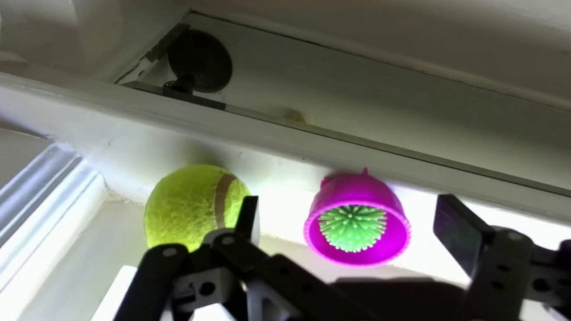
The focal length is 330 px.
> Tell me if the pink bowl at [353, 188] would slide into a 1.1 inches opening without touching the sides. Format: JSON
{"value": false}
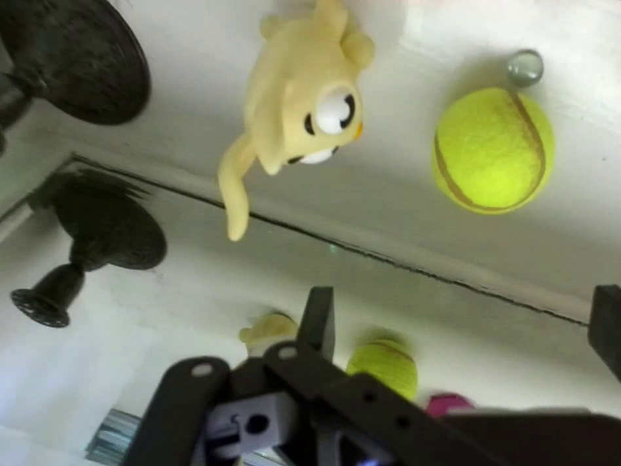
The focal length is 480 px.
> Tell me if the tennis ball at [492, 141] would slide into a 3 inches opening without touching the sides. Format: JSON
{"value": true}
